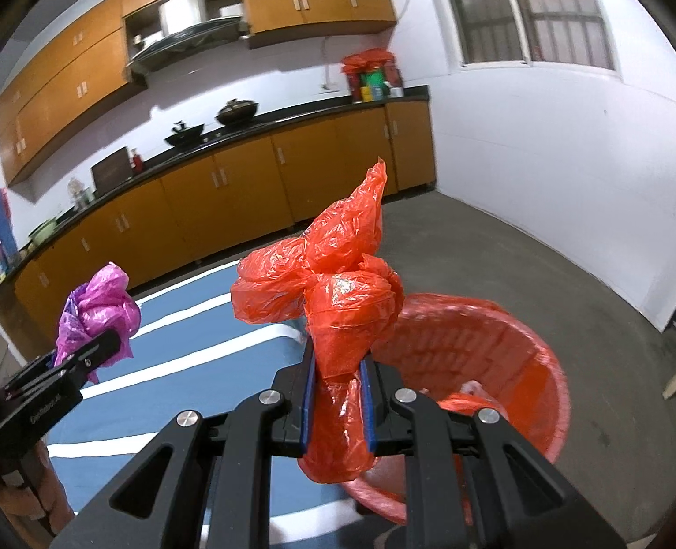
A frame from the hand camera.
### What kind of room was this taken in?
A kitchen

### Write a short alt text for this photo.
A black gripper holds up a crumpled plastic bag in a kitchen.

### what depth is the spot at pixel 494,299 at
979 millimeters

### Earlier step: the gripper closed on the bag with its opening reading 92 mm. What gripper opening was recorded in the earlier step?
92 mm

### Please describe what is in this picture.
Two black grippers hold crumpled red and purple plastic bags near a round red basket and a blue and white striped surface, with brown cabinets and a dark counter behind.

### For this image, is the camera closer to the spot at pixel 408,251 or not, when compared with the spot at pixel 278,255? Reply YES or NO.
NO

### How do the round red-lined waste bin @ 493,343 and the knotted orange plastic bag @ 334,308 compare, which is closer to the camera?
the knotted orange plastic bag

